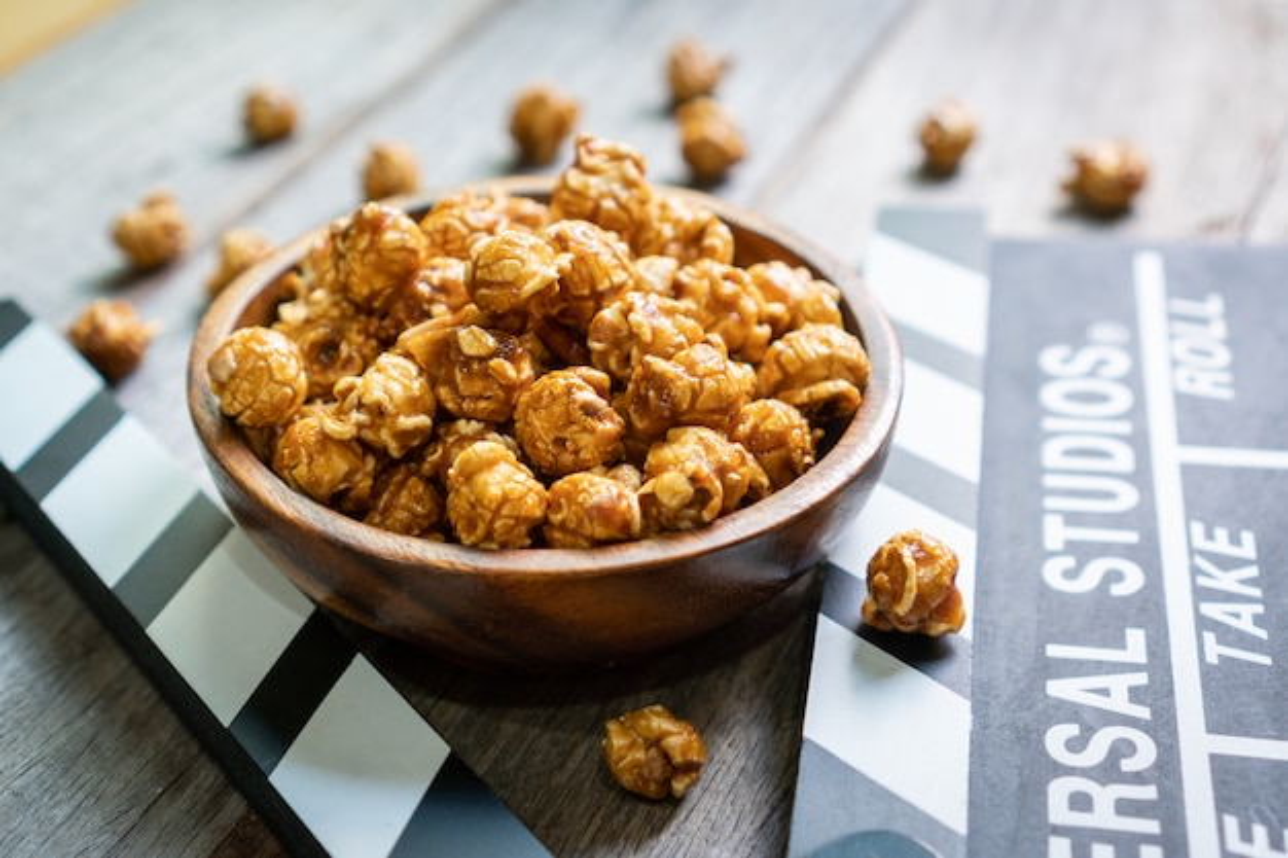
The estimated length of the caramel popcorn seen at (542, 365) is 150 millimeters.
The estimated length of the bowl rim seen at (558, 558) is 154 millimeters.
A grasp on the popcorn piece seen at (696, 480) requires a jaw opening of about 26 millimeters.
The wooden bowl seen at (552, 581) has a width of 136 millimeters.
